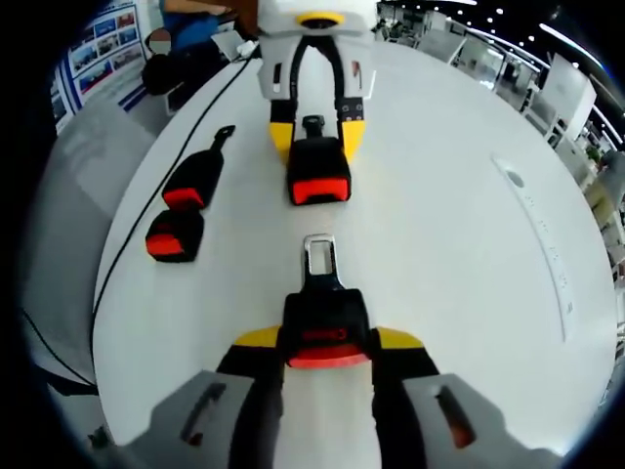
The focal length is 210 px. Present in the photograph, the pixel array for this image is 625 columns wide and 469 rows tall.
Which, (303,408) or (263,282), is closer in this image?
(303,408)

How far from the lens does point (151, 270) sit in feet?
0.484

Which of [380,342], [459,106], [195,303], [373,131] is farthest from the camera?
[459,106]

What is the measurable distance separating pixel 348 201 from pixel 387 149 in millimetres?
94

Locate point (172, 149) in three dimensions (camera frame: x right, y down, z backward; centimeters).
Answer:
(-23.4, -13.9, -24.2)

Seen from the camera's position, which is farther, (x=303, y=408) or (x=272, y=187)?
(x=272, y=187)

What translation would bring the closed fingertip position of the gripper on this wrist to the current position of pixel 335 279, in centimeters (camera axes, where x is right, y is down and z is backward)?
(0.6, -3.4, -0.8)

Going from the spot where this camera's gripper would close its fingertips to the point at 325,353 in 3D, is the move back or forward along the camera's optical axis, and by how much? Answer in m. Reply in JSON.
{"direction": "back", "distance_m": 0.026}

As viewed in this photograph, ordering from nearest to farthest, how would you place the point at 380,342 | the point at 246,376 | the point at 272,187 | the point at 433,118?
the point at 246,376 < the point at 380,342 < the point at 272,187 < the point at 433,118

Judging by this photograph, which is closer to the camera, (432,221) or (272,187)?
(432,221)

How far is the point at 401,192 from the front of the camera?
0.181m

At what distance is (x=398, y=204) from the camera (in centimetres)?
17.4

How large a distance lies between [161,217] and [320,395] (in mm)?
186

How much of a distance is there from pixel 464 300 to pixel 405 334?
0.080 metres

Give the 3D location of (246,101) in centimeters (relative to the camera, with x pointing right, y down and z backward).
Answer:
(-13.5, -25.1, -30.0)

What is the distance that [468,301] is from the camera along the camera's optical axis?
129 mm

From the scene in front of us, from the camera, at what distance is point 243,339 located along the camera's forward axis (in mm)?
86

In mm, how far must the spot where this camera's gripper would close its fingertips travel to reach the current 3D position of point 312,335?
26

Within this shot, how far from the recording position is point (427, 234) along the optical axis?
15.8 cm

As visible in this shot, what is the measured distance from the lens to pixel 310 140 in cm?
18.1

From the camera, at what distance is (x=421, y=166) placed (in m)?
0.200

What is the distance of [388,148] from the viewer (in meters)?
0.214

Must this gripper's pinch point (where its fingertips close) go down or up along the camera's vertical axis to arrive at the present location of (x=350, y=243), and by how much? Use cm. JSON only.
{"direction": "up", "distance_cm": 5.7}

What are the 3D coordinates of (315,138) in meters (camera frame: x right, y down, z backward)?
(-0.004, -0.097, -0.183)

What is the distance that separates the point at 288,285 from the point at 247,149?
0.173 metres

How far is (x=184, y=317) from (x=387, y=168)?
0.232 metres

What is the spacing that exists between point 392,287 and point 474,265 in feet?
0.276
